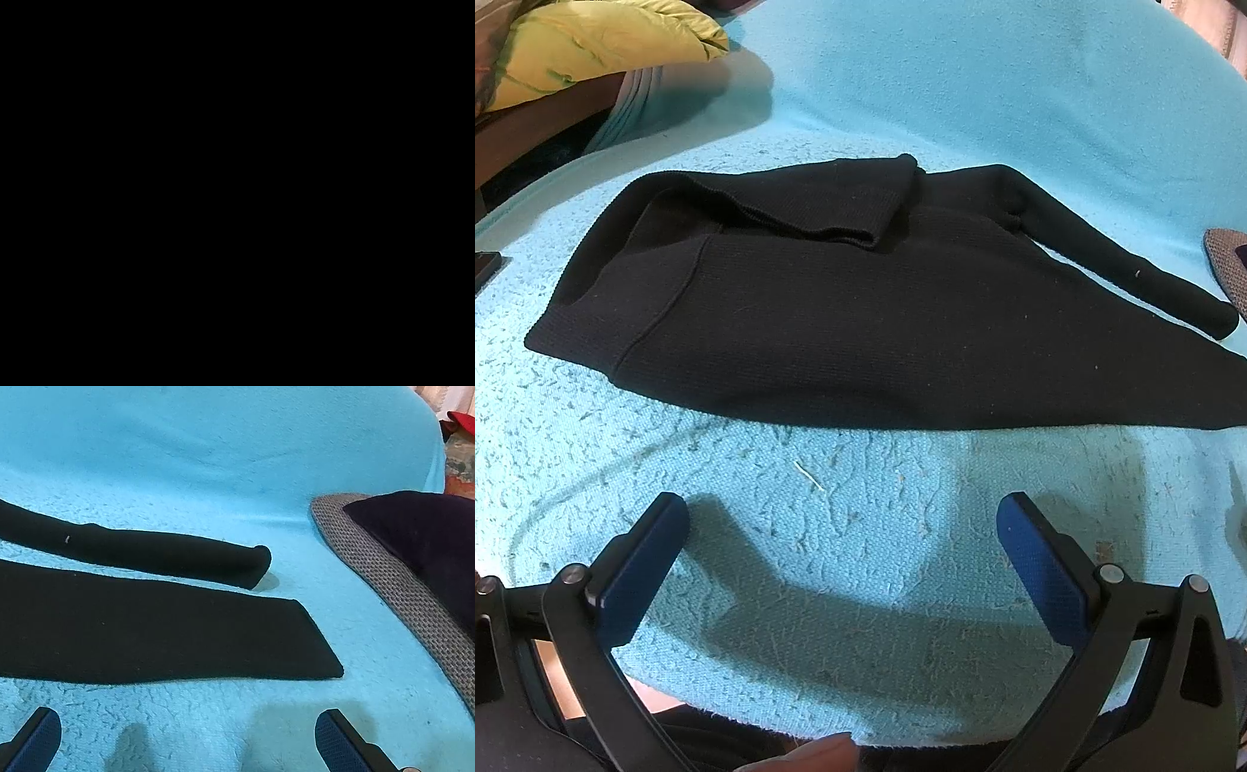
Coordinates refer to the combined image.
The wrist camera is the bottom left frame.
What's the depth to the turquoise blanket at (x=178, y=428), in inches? 20.3 inches
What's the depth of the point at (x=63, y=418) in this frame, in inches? 17.3 inches
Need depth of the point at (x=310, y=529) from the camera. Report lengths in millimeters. 634 millimeters
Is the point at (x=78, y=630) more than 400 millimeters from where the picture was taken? no
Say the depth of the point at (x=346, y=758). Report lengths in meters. 0.084 meters
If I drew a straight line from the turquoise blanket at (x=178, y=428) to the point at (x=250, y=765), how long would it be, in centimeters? 54.2 centimeters
